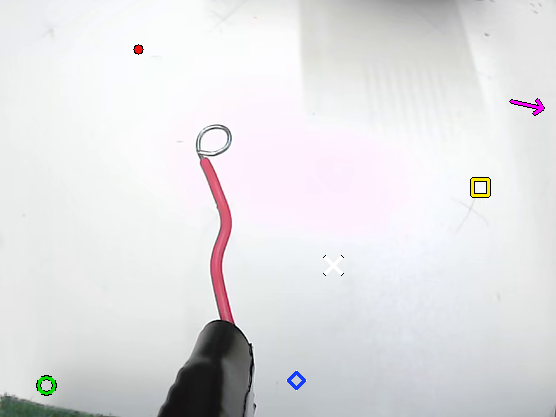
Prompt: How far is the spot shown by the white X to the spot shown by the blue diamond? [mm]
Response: 52

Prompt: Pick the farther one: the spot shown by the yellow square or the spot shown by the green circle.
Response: spot shown by the yellow square

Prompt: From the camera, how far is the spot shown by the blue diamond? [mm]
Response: 231

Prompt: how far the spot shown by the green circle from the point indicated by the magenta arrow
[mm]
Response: 276

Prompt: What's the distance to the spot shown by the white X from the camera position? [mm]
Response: 251

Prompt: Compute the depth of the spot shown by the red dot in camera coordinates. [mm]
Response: 304

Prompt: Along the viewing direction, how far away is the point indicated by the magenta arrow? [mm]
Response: 283

